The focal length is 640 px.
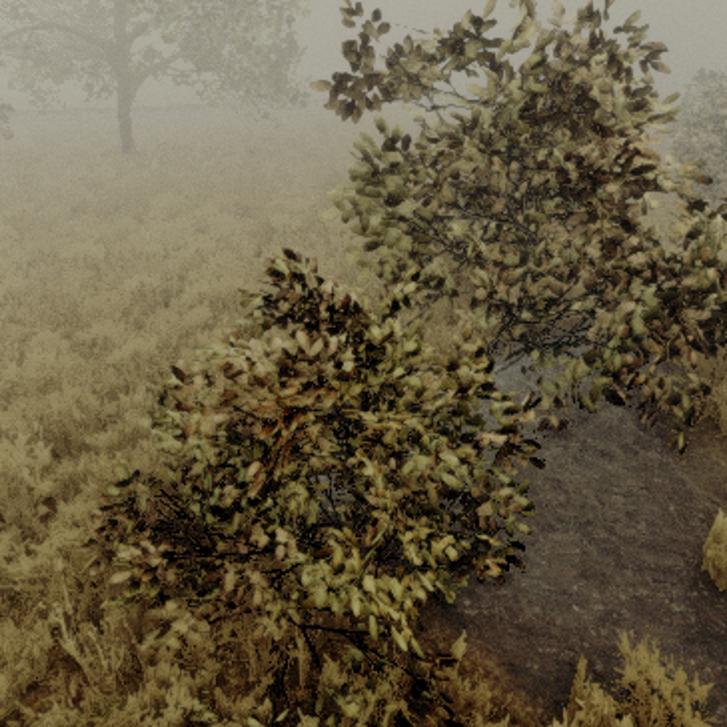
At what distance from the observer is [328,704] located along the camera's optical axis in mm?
3595

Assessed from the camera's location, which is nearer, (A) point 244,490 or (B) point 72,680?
(A) point 244,490

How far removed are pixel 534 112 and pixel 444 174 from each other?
1.37 m

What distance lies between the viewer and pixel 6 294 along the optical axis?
28.2 ft

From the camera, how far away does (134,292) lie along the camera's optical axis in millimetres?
8520

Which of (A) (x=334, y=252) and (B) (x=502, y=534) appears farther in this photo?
(A) (x=334, y=252)

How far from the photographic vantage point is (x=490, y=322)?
7.35 meters

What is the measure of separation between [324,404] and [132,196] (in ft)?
38.1

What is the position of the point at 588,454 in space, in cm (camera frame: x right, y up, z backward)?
(199, -76, -573)

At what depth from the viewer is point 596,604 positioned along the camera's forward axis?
4.27 m

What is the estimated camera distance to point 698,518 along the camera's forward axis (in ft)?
16.3

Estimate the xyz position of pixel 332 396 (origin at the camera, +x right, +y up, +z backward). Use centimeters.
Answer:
(-12, -11, -251)

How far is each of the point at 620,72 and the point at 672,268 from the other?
162cm

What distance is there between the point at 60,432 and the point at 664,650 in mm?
4784

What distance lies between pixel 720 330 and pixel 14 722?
5410mm

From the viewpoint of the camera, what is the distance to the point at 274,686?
3.57 metres

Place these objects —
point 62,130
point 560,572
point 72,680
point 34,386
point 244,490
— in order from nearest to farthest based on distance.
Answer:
point 244,490
point 72,680
point 560,572
point 34,386
point 62,130

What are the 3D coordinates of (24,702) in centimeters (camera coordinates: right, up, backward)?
(-182, -178, -373)

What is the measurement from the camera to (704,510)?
5.04 meters

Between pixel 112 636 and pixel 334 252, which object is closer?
pixel 112 636

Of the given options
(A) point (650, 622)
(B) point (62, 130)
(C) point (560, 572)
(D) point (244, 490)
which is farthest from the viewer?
(B) point (62, 130)

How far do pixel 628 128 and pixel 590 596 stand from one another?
3504 mm

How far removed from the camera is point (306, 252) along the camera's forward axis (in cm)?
993
